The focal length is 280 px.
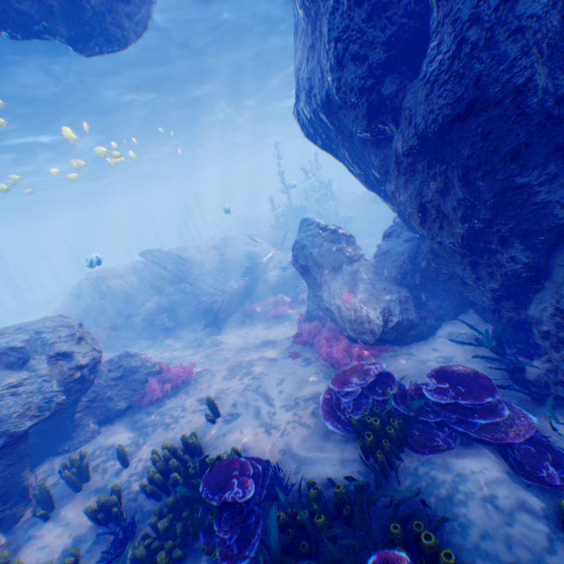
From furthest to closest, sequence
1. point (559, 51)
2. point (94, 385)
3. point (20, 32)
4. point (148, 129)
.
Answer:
point (148, 129), point (94, 385), point (20, 32), point (559, 51)

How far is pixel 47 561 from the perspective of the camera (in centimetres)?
486

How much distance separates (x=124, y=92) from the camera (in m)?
16.6

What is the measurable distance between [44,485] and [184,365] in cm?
563

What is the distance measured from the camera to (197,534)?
15.2ft

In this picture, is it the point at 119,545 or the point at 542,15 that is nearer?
the point at 542,15

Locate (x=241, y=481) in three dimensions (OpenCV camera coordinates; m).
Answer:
(-0.65, 3.16, 4.46)

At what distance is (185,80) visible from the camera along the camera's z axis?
17.4 m

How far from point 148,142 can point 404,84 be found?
91.6 ft

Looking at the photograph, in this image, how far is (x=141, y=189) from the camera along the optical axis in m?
51.9

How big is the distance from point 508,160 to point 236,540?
6927 mm

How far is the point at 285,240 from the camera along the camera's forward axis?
22312mm

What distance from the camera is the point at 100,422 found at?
26.5 feet

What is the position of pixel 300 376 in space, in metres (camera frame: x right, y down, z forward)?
(0.52, 2.59, 7.71)

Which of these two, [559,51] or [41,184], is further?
[41,184]

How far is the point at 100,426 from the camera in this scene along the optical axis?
315 inches

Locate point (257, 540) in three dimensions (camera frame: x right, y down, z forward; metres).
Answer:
(-0.35, 3.72, 4.06)

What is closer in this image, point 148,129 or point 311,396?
point 311,396

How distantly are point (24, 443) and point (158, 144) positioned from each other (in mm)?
29459

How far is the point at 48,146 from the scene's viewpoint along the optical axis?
20656mm

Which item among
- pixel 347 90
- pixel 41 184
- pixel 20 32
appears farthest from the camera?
pixel 41 184

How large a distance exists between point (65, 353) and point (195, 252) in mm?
15504

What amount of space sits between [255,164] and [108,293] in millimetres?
57204
